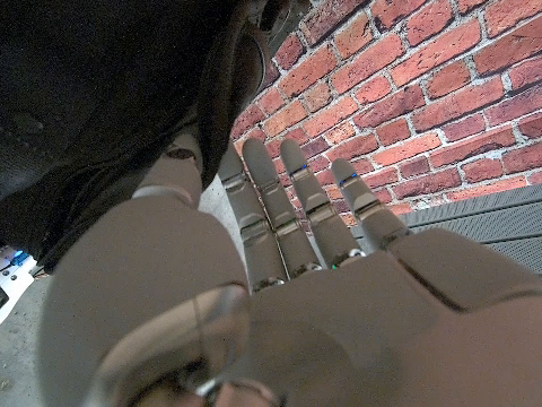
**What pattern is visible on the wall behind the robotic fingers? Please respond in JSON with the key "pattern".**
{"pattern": "brick"}

**Estimate the distance from the camera to pixel 383,172.**
83.7cm

**Which sits closer to the camera, pixel 413,29 or pixel 19,379, in this frame?**
Pixel 413,29

**Find out if pixel 291,49 is farther than 50cm from the camera**
Yep

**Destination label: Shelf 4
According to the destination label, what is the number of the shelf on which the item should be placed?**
Shelf 4

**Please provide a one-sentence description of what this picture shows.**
A robotic hand with jointed fingers extends beside dark fabric, with a wall and a ridged dark surface in the background.

**Tell me if the point at 57,113 is farther away than pixel 400,79.**
Nope

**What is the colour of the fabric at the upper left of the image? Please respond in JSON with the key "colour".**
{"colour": "black"}

